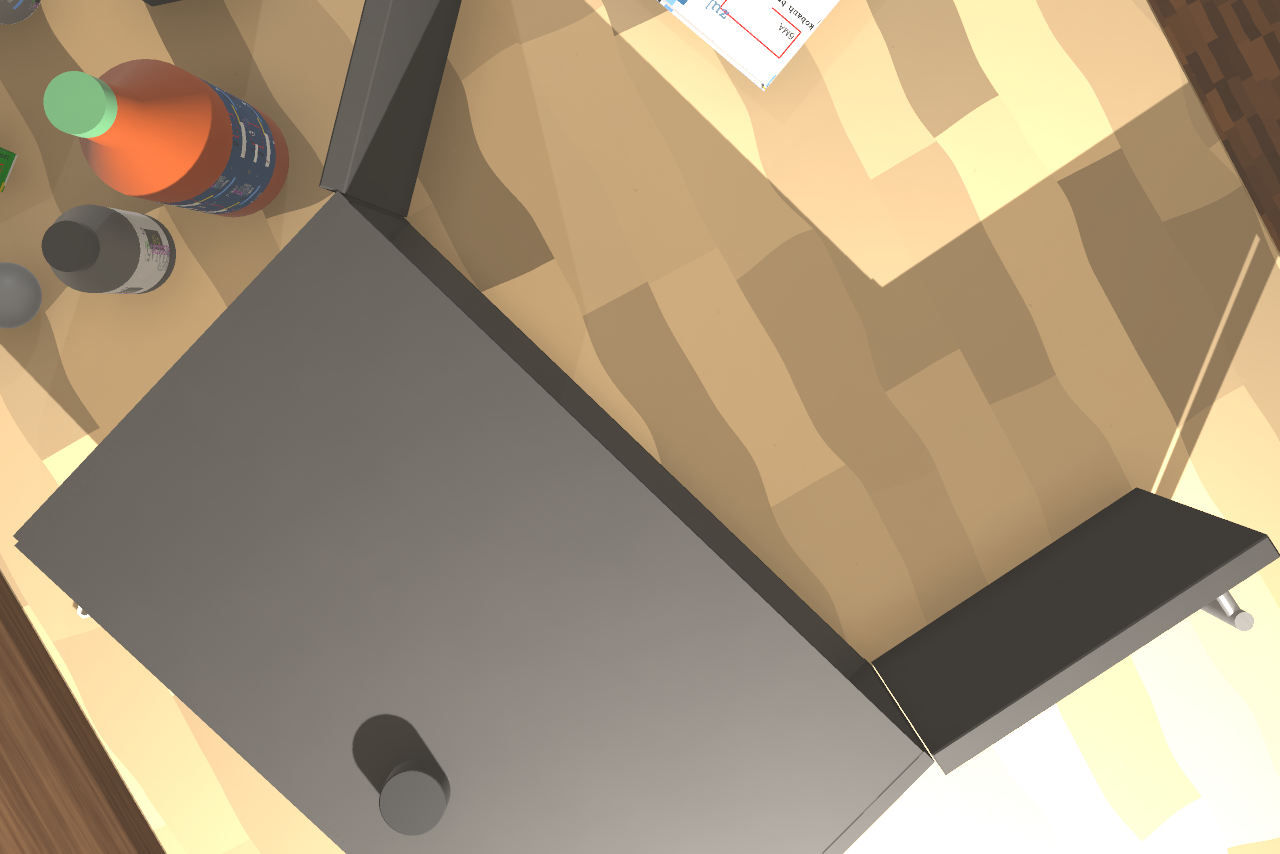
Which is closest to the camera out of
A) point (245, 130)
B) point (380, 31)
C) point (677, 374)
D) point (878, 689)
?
point (380, 31)

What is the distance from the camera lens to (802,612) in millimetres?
1093

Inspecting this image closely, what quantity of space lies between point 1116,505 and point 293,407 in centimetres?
55.1

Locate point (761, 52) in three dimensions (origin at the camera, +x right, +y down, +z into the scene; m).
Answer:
(0.078, -0.242, 1.050)

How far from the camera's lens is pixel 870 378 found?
3.575 ft

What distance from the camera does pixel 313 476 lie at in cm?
86.1

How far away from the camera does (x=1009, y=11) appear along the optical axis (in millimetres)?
1072

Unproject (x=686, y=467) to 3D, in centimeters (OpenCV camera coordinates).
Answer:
(3.1, 2.7, 109.4)

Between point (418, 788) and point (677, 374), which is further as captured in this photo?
point (677, 374)

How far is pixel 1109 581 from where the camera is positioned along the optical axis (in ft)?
3.12

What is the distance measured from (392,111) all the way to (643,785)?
402 mm

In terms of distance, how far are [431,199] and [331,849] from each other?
447mm

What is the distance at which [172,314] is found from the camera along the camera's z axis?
1.09 meters

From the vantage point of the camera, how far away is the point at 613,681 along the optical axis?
86.9cm

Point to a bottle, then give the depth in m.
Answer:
(171, 137), 0.861 m

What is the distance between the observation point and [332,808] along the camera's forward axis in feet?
2.87

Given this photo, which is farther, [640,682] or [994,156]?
[994,156]

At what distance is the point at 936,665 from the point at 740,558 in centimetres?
15.5
